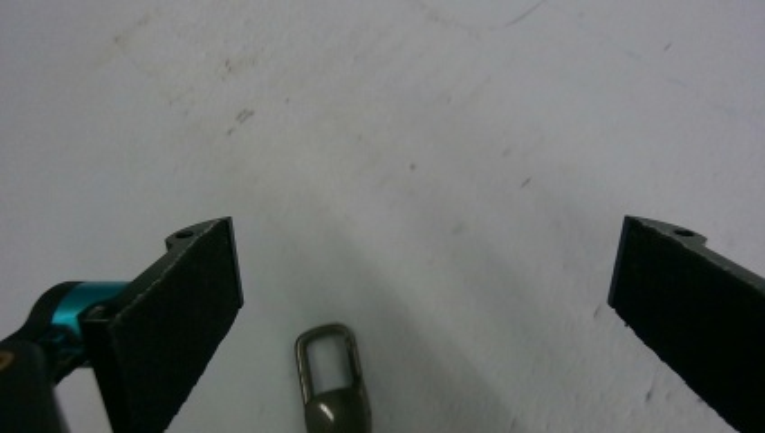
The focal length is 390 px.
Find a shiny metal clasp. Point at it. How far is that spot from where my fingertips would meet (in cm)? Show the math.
Where the fingertips would meet: pixel (413, 238), depth ≈ 11.2 cm
Shiny metal clasp: pixel (338, 412), depth ≈ 12.3 cm
Forward = object depth - fingertip depth = 12.3 - 11.2 = 1.1 cm
Right of the fingertips ≈ -2.3 cm
Down from the fingertips ≈ 5.5 cm
Total distance = √(forward² + right² + down²) = √(1.1² + (-2.3)² + 5.5²) = 6.1 cm
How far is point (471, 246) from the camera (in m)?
0.146
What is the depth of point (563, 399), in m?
0.125
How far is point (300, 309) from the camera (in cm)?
14.6
